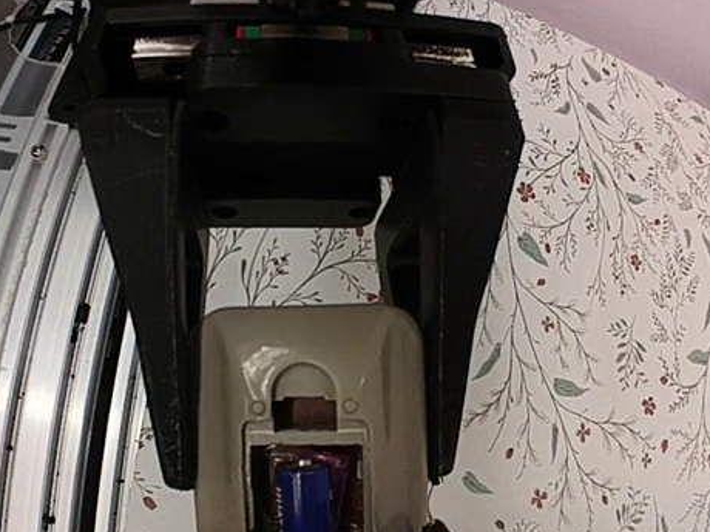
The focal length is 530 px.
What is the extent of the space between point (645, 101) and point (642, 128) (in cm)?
5.1

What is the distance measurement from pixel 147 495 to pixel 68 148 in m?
0.228

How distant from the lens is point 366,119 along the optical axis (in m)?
0.111

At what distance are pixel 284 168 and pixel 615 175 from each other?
419 millimetres

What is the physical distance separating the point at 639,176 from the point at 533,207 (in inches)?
6.19

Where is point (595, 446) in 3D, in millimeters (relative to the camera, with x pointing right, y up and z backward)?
(182, -135, -353)

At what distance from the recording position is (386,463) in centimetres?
9.4

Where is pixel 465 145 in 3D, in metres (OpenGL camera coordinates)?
(0.022, 0.024, -0.104)

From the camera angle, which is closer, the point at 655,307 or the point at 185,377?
the point at 185,377

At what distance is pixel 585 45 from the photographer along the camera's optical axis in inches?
20.40

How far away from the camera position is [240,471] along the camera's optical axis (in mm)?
93

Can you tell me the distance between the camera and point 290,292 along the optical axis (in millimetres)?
326

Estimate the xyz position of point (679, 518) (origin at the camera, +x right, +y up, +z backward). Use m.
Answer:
(0.280, -0.215, -0.356)

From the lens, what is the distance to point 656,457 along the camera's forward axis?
36.8cm

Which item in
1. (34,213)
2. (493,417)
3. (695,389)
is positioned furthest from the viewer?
(695,389)

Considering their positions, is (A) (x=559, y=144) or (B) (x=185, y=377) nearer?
(B) (x=185, y=377)

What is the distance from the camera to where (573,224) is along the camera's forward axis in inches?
16.36

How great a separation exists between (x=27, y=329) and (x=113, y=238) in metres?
0.236

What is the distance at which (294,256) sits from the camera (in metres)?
0.335

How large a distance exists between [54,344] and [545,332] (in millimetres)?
333

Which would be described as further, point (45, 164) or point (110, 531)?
point (45, 164)

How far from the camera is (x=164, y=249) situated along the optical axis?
0.093 metres

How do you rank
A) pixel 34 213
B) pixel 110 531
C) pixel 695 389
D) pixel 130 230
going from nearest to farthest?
pixel 130 230 → pixel 110 531 → pixel 34 213 → pixel 695 389
